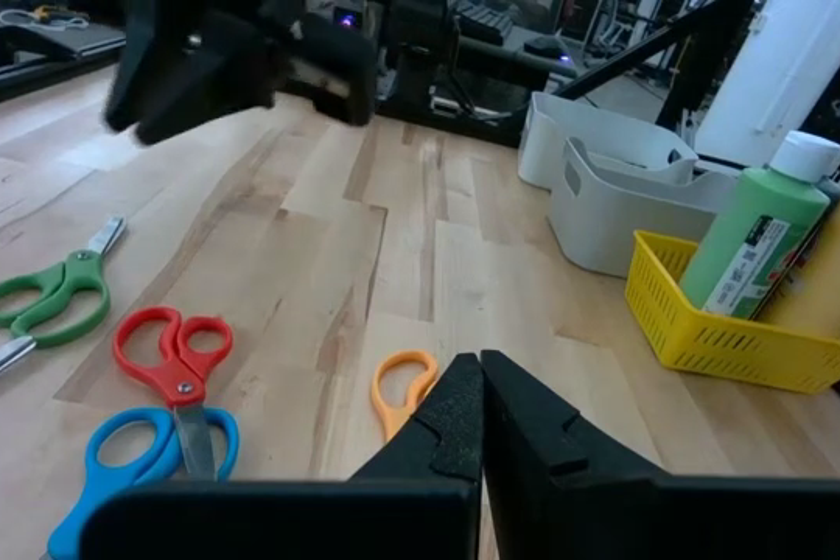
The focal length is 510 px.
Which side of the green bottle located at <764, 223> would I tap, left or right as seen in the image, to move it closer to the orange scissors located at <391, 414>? right
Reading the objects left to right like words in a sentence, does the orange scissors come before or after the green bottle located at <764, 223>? before
